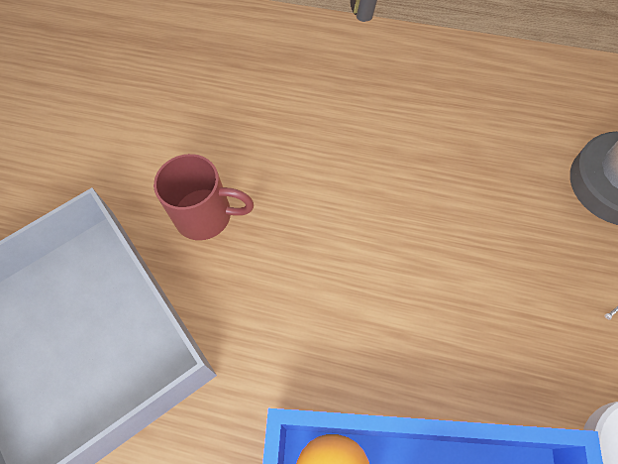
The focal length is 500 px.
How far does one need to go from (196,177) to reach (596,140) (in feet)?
1.664

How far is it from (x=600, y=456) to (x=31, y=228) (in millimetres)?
625

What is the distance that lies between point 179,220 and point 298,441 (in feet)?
0.910

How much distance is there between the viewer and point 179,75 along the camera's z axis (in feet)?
2.443

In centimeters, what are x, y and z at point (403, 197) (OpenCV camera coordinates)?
(12.2, -4.4, 64.4)

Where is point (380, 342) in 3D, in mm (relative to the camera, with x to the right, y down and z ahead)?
(81, 125, 565)

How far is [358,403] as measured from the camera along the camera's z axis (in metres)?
0.538

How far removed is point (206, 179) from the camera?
62.9cm

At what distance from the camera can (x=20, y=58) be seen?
2.523 feet

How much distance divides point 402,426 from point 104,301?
0.368 meters

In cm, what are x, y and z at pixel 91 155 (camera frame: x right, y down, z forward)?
(-29.9, -10.6, 68.8)

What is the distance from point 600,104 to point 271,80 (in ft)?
1.529

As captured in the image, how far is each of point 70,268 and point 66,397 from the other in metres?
0.154

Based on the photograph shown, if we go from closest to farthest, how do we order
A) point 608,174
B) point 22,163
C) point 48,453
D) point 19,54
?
point 48,453
point 608,174
point 22,163
point 19,54

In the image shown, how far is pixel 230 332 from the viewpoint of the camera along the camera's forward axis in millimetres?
576

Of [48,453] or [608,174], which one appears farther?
[608,174]

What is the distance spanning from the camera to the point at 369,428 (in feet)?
1.500

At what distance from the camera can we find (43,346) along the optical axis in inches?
22.55

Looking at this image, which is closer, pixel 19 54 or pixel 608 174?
pixel 608 174

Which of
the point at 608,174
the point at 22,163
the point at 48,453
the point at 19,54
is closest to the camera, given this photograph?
the point at 48,453

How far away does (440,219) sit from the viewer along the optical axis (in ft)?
2.065

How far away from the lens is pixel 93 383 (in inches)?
21.78

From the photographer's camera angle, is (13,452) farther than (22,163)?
No
